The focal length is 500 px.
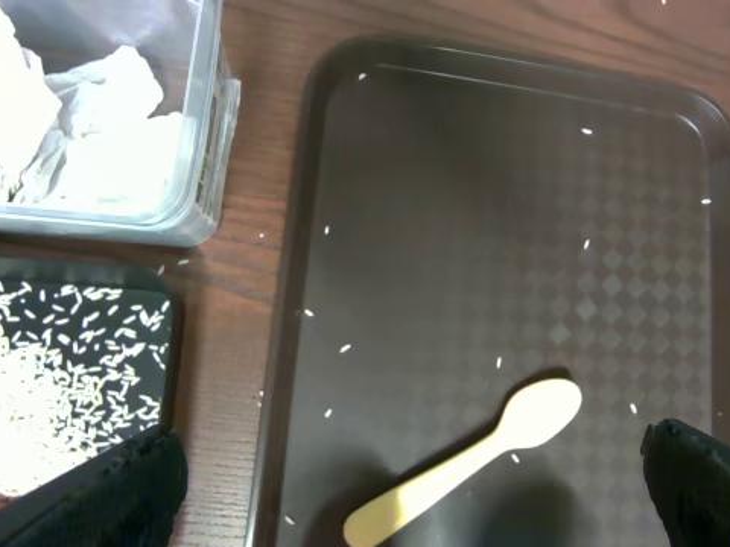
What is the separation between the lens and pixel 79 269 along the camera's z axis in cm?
29.7

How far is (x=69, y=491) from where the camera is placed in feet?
0.24

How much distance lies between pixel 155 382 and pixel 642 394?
298mm

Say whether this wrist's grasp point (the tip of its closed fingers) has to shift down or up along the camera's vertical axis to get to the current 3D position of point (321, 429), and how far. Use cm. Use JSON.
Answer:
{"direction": "down", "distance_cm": 5.7}

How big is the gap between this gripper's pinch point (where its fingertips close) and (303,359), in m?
0.21

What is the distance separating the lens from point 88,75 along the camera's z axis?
0.30 m

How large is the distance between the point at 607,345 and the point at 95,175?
12.52 inches

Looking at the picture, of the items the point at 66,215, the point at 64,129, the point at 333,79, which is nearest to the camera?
the point at 66,215

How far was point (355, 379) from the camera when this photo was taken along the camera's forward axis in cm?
29.6

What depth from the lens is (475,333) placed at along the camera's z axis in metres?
0.30

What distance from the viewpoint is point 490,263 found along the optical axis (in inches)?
12.21

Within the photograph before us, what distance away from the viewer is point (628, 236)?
1.042 feet

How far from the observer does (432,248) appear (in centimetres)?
30.9

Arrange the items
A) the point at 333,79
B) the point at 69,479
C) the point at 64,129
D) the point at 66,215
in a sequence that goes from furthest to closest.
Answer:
the point at 333,79
the point at 64,129
the point at 66,215
the point at 69,479

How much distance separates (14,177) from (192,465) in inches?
6.86

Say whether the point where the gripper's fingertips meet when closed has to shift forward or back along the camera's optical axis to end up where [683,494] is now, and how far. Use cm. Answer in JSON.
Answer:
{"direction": "back", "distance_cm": 2.0}

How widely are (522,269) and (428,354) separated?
8.2 centimetres

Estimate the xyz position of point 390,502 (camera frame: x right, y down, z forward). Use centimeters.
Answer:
(1.5, 13.1, 28.2)

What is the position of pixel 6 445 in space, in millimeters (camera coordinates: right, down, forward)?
(-190, 92, 281)

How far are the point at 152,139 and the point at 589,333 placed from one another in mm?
286

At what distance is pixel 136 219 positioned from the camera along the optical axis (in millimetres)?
232

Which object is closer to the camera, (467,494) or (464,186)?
(467,494)

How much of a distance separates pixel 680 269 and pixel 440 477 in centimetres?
21.2

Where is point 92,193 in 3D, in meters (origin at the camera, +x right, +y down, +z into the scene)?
(-0.144, -0.042, 0.276)

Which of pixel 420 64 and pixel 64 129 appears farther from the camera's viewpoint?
pixel 420 64

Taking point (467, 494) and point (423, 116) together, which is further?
point (423, 116)

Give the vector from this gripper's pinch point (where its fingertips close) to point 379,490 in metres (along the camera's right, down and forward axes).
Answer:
(0.001, 0.093, 0.194)
